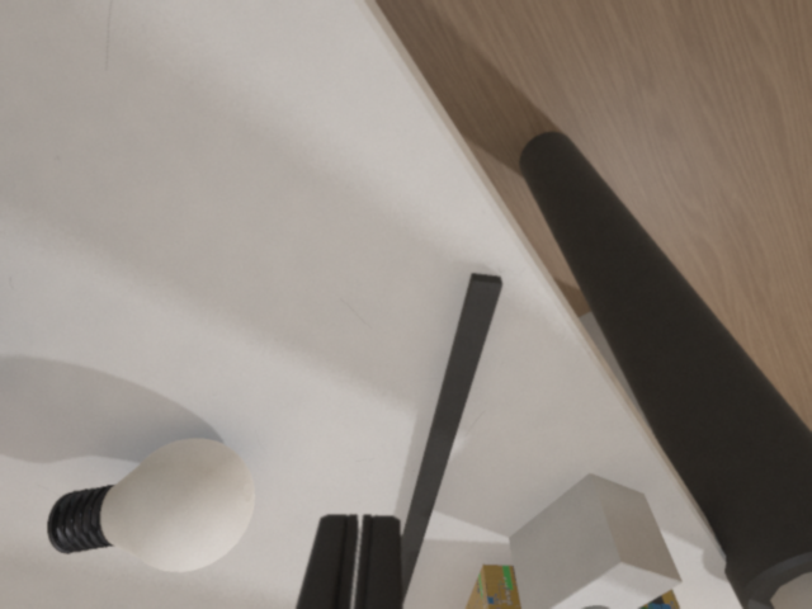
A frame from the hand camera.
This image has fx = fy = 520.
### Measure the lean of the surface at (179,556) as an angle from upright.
Approximately 77°.

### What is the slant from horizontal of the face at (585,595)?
Approximately 1°.

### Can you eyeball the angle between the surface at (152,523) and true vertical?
Approximately 49°.

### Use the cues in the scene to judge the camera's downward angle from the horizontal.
Approximately 54°.

